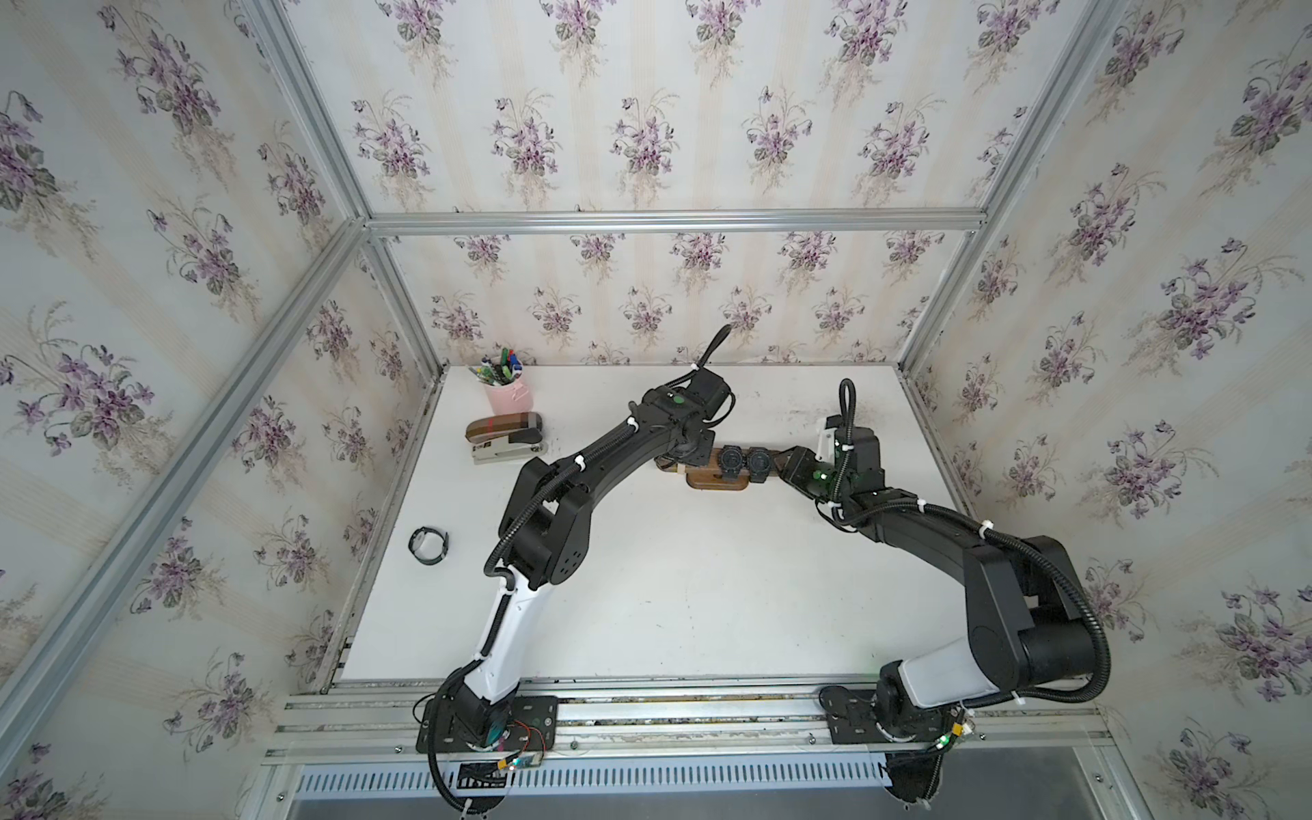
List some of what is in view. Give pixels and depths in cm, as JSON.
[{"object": "thin black band watch", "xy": [416, 538], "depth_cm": 90.0}, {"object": "brown and white stapler", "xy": [509, 436], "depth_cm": 102.0}, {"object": "aluminium base rail", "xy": [759, 715], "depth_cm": 75.8}, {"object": "pens in cup", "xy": [503, 372], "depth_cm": 103.4}, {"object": "pink pen cup", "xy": [513, 398], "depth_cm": 104.7}]
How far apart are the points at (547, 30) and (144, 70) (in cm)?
49.4
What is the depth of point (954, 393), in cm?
110.0
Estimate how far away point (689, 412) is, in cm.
68.1
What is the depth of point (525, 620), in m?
0.59
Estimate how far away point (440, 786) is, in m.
0.68
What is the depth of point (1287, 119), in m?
0.54
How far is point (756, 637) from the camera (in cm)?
82.2
